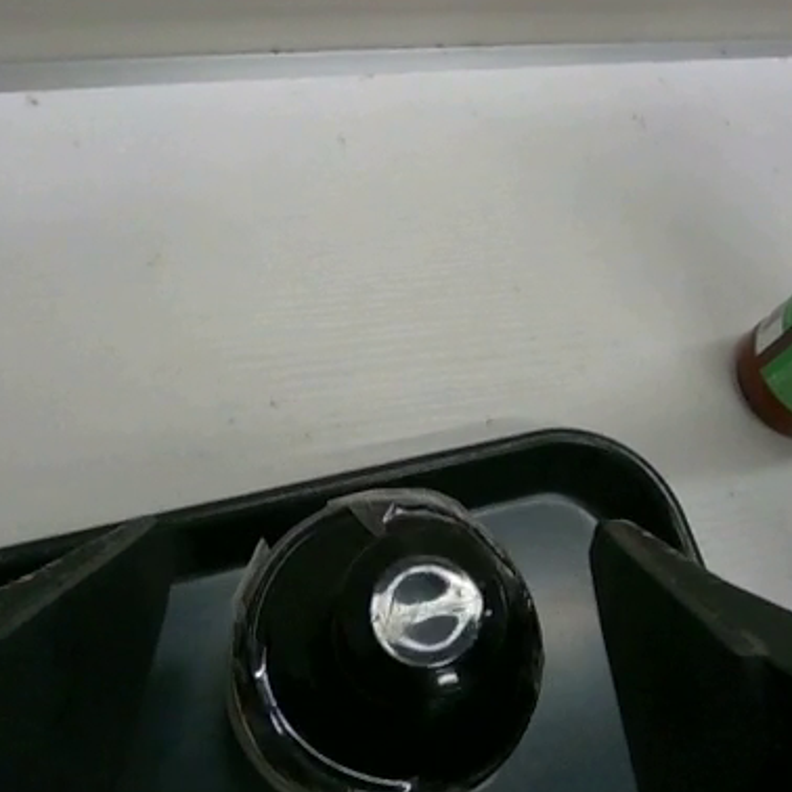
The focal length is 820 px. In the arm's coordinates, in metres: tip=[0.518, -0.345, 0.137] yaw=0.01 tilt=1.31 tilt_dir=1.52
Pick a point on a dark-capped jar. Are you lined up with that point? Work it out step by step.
Dark-capped jar: pixel (386, 654)
Spot straight below the gripper: (377, 540)
Gap right in the picture ≈ -0.003 m
Gap up in the picture ≈ -0.026 m
Picture right, in the arm's axes = (cos(yaw), sin(yaw)) = (cos(0.01), sin(0.01)) = (1.000, 0.010)
Picture up, in the arm's axes = (-sin(yaw), cos(yaw)) = (-0.010, 1.000)
Move = gap right * picture right + gap up * picture up = -0.003 * (1.000, 0.010) + (-0.026) * (-0.010, 1.000) = (-0.003, -0.026) m
New position = tip + move = (0.518, -0.345) + (-0.003, -0.026) = (0.515, -0.371) m
Length of the move = sqrt((-0.003)^2 + (-0.026)^2) = 0.026 m
Lined up (within 0.02 m)? 0.026 >= 0.02, so no
